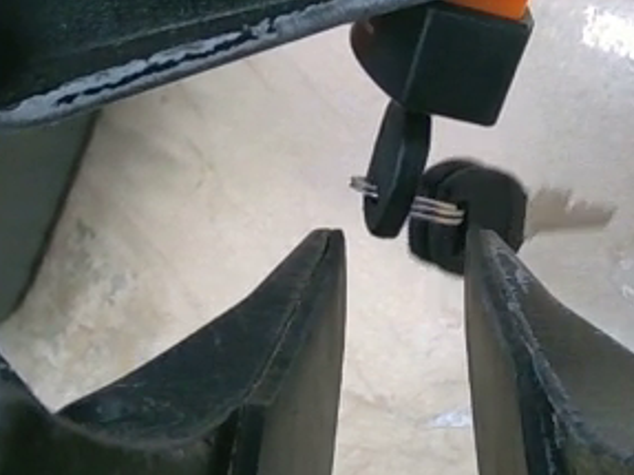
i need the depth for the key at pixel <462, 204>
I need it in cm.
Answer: 16.3
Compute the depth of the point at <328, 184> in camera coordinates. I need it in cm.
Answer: 31.8
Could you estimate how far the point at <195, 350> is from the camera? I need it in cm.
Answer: 9.5
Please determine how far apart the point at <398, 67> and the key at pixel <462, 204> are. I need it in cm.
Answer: 4.9
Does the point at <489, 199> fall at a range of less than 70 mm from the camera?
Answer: Nope
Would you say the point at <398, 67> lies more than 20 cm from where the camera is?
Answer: Nope
